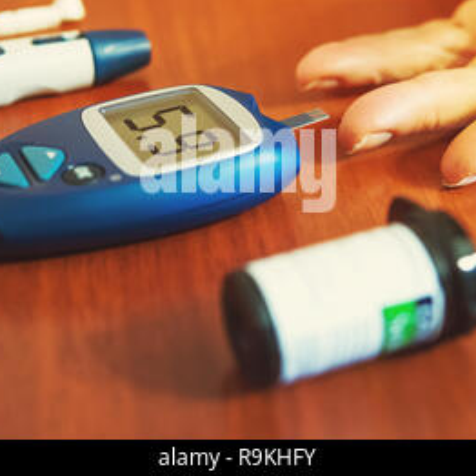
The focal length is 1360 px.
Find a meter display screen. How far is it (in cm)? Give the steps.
Location: (173, 128)
Edges: (108, 122), (240, 133)
Size in the image = √((240 - 108)² + (133 - 122)²) = 132 px
True size ≈ 3.2 cm
Distance from the camera = focal length × true size / size in the image = 1360 × 3.2 / 132 = 33.0 cm
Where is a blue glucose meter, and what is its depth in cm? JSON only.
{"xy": [122, 173], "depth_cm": 31.3}
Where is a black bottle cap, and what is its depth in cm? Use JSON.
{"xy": [449, 264], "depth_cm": 27.6}
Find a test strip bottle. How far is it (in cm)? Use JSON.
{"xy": [355, 297], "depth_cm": 27.3}
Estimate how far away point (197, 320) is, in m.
0.30
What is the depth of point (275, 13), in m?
0.44
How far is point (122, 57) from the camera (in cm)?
39.5
